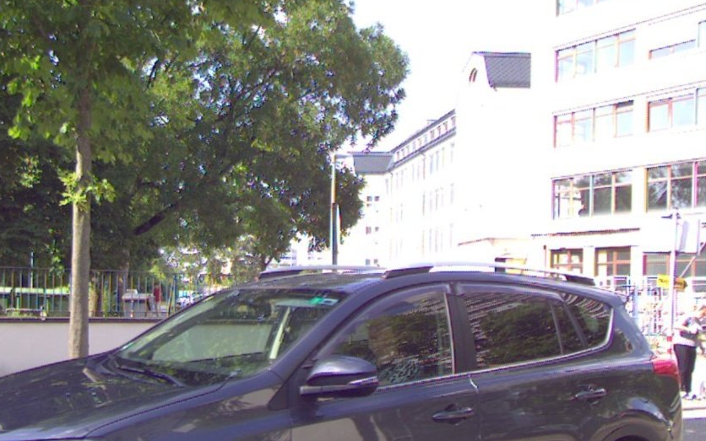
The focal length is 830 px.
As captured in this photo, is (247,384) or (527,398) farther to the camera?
(527,398)

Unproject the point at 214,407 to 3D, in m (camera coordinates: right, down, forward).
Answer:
(-0.54, 0.70, 3.17)

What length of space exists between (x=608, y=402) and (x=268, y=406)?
2077 mm

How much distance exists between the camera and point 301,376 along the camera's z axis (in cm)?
346

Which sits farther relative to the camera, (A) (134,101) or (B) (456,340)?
(A) (134,101)

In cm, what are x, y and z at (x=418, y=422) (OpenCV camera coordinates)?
(27, 84, 367)

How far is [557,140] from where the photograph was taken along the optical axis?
5402 cm

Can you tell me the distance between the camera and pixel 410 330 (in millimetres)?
4439

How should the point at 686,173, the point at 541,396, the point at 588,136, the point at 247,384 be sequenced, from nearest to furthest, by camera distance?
the point at 247,384 < the point at 541,396 < the point at 686,173 < the point at 588,136

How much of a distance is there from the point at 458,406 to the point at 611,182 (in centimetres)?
5712

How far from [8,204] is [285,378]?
60.7 feet

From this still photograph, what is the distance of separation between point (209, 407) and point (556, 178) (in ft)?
180

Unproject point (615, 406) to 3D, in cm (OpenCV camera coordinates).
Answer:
(134, 95, 464)

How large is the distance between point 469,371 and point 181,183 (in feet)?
60.0

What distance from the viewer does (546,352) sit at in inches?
179

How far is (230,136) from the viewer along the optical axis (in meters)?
24.1

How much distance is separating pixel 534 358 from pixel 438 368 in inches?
20.6

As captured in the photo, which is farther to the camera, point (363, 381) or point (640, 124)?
point (640, 124)

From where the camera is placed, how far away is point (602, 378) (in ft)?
15.1

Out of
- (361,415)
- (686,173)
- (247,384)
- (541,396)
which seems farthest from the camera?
(686,173)

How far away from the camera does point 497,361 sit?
4.32 meters

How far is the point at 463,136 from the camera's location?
7159 centimetres

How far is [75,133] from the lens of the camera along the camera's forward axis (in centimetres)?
853
